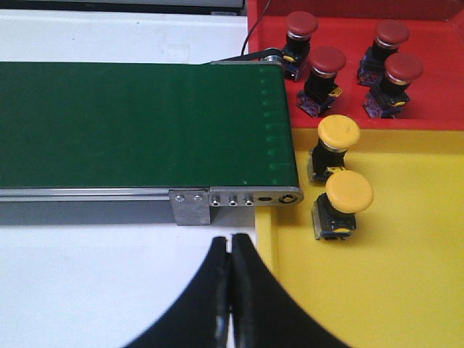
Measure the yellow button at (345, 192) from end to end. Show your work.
Real size ≈ 3.6 cm
Edges: (328, 198), (370, 184)
Size in the image = √((370 - 328)² + (198 - 184)²) = 44 px
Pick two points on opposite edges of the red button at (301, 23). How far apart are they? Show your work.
Real size ≈ 3.4 cm
Edges: (287, 23), (317, 23)
Size in the image = 317 - 287 = 30 px
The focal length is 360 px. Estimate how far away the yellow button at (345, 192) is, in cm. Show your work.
Distance from the camera = focal length · real size / size in the image = 360 · 3.6 / 44 = 29.5 cm
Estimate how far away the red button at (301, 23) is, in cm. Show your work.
Distance from the camera = focal length · real size / size in the image = 360 · 3.4 / 30 = 40.8 cm
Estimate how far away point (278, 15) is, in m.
0.54
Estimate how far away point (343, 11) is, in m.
0.53
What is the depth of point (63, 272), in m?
0.33
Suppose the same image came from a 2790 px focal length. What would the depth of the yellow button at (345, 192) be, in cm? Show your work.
Distance from the camera = focal length · real size / size in the image = 2790 · 3.6 / 44 = 228.3 cm
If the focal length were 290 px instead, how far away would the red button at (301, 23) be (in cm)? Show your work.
Distance from the camera = focal length · real size / size in the image = 290 · 3.4 / 30 = 32.9 cm
